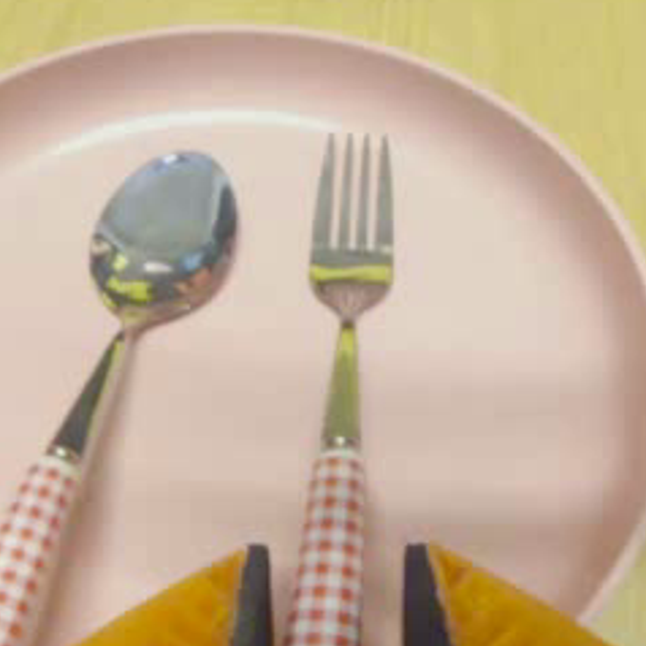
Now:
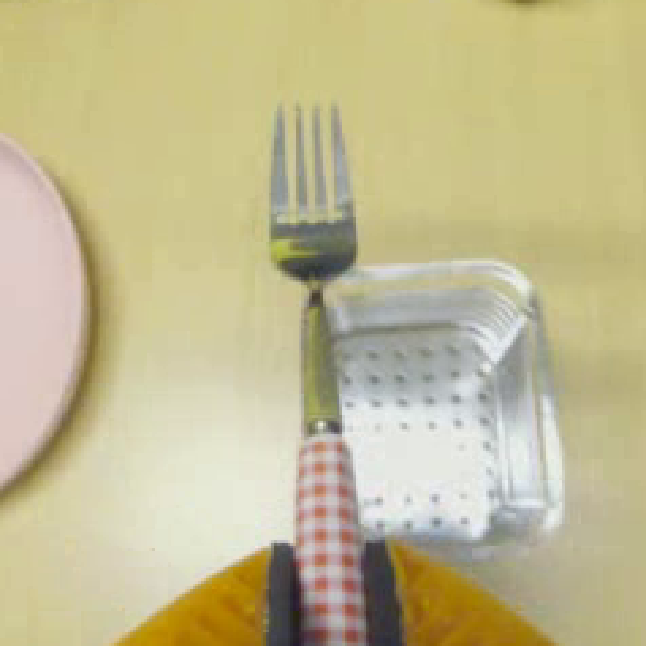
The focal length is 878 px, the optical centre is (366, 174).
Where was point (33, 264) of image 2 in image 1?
[489, 276]
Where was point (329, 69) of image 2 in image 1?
out of view
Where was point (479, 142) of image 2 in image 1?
out of view
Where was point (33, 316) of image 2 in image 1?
[506, 361]
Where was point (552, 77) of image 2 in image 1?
out of view
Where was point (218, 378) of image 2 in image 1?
out of view
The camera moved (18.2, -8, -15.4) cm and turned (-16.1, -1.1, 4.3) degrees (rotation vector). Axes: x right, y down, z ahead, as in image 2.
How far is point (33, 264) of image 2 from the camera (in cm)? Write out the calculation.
Same point in image 1: (489, 276)
Lens distortion: too large to triangulate
Estimated depth ≈ 36.8 cm
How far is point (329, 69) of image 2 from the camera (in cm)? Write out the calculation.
Same point in image 1: out of view, so can't triangulate
Estimated depth ≈ 42.3 cm
